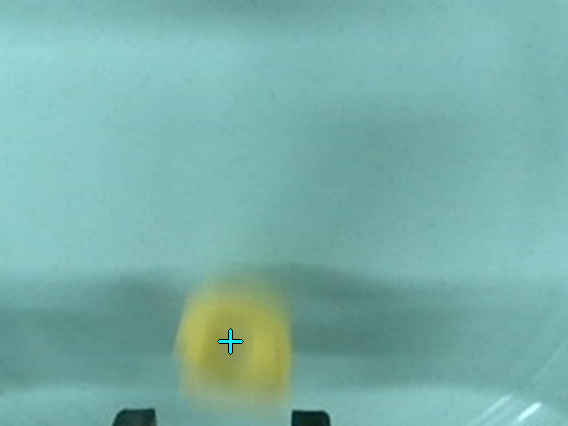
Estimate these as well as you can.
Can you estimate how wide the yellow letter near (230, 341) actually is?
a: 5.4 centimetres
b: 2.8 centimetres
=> b
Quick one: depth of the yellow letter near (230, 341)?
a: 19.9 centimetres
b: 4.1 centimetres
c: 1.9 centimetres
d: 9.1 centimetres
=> a
